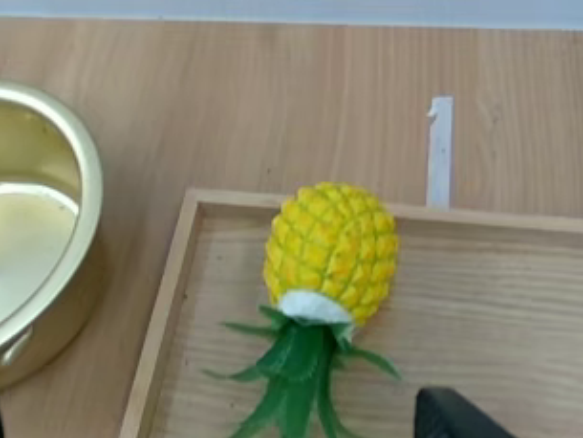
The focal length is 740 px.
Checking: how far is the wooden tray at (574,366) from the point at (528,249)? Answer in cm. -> 6cm.
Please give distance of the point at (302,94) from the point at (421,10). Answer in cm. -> 9cm.
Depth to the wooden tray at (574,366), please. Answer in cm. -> 33cm.
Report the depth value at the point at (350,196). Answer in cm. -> 33cm.
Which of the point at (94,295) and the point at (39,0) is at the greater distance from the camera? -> The point at (39,0).
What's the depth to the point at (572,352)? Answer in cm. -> 34cm.
